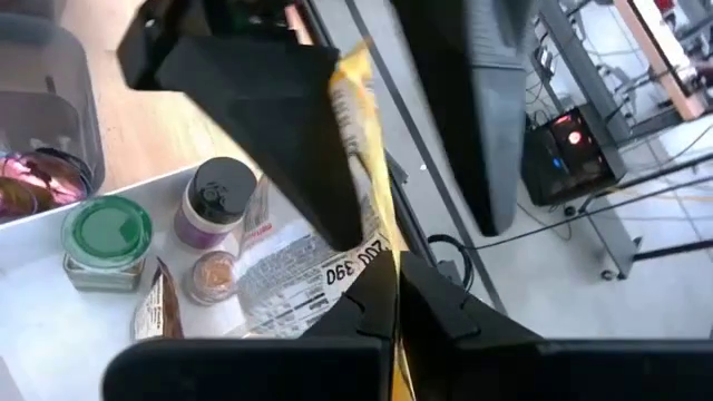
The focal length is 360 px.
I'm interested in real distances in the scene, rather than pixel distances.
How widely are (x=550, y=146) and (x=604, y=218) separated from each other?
95.8 centimetres

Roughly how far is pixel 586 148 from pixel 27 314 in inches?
93.48

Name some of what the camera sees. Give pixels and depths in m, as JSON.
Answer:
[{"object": "purple-lidded bottle", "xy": [212, 195], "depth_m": 0.248}, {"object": "green-lidded jar", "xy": [106, 233], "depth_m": 0.209}]

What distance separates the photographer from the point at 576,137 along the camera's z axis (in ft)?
6.747

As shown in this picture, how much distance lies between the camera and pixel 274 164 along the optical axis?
0.339 ft

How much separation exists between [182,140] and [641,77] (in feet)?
10.990

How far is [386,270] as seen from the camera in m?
0.088

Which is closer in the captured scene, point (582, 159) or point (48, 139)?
point (48, 139)

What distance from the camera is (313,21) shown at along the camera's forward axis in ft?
1.639

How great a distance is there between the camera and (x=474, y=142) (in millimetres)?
76

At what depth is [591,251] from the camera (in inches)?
102.02

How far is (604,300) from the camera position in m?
2.453

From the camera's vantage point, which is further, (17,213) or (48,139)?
(48,139)

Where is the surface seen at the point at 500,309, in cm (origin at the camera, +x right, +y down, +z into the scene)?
(73.5, 54.7, 185.3)

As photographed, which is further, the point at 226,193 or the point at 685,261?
the point at 685,261

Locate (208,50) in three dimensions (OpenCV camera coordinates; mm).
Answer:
(-43, -44, 104)

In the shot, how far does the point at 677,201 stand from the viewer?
2727mm

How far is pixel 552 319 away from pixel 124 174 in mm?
2299
